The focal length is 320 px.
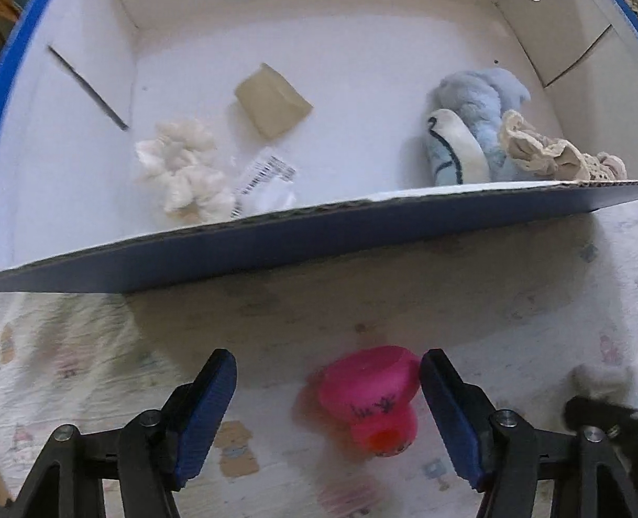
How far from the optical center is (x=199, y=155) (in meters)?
0.153

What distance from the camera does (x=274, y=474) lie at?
121 mm

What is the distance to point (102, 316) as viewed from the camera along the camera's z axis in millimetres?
147

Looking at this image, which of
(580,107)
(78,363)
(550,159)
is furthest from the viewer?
(580,107)

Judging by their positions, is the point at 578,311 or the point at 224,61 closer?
the point at 578,311

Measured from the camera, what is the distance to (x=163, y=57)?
0.605ft

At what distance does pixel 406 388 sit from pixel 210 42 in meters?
0.244

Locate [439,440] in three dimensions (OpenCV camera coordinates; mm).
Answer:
(56, 84, 126)

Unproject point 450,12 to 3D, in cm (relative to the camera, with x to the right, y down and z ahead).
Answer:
(10.9, -20.9, 19.7)

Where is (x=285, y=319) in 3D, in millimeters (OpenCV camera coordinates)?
(-16, 29, 150)

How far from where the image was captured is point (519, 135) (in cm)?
10.8

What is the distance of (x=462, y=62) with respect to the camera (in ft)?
0.620

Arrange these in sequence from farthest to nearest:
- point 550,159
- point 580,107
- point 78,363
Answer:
point 580,107, point 78,363, point 550,159

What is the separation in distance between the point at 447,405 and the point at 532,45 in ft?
0.940

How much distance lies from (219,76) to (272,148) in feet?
0.235

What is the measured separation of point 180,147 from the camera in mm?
150

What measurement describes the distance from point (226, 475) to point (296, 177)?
0.506 ft

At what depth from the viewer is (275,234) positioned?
0.068 metres

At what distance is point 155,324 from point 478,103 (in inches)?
8.17

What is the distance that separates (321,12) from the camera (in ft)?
0.628

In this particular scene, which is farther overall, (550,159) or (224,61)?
(224,61)

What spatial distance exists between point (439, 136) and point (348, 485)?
0.177 meters

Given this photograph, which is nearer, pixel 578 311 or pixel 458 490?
pixel 458 490
